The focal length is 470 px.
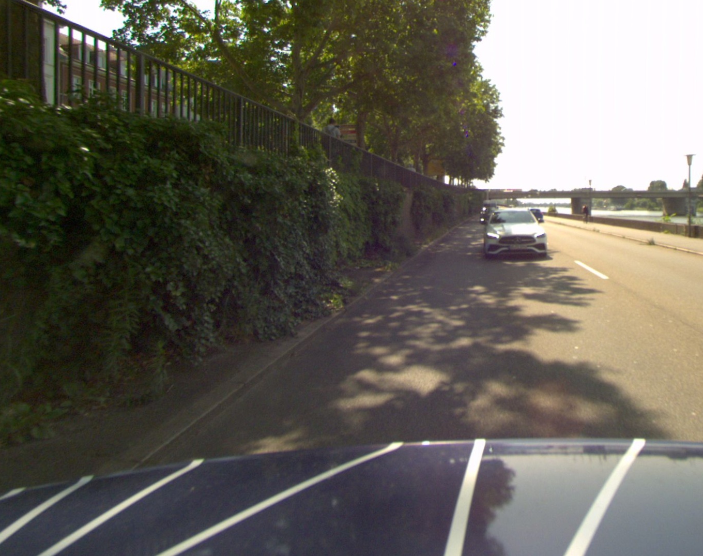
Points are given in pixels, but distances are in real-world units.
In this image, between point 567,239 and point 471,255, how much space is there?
7.72 m

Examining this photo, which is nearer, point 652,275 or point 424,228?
point 652,275

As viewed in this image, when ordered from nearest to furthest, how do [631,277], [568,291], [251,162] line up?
[251,162], [568,291], [631,277]

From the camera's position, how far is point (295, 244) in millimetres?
7085

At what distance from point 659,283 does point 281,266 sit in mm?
7496

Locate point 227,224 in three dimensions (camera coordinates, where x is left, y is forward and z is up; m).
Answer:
(1.28, 5.81, 0.63)

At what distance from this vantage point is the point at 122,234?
4315 millimetres

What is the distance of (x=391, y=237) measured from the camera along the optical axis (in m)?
14.3

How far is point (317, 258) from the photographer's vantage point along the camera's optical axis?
8226mm

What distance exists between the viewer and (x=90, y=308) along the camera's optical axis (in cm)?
436

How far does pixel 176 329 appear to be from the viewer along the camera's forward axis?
465cm

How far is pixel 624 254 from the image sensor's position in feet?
46.1

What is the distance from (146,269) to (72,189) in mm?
923

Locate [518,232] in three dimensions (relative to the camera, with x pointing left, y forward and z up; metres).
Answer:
(-5.15, 13.69, 1.30)

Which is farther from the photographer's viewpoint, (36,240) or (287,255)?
(287,255)

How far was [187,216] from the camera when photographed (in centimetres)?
461

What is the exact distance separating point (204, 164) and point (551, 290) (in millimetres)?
6290

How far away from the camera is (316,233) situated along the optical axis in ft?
26.6

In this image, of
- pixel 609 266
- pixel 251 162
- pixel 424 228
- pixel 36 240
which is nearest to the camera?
pixel 36 240

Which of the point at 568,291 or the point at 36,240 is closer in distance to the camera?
the point at 36,240

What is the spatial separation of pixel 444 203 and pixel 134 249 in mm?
27809

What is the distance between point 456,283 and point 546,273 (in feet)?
7.78

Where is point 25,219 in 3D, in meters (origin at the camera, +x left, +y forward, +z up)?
(1.92, 3.57, 0.40)
